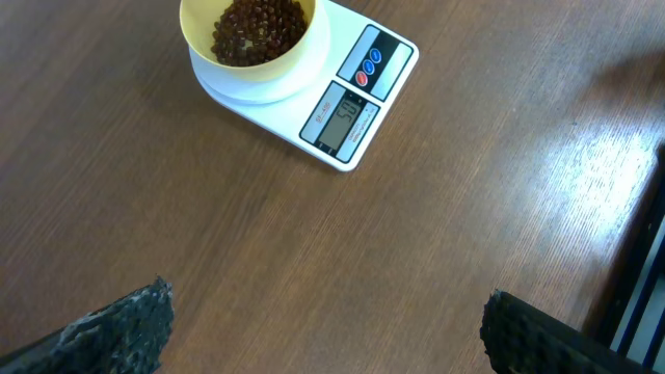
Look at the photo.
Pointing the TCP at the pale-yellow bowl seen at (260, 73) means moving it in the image up.
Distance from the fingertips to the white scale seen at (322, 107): 26.1 centimeters.
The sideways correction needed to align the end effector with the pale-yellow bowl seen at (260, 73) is 6.3 centimeters to the left.
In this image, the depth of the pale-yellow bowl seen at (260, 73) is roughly 29.1 centimeters.
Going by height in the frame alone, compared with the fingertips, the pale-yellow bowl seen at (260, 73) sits higher.
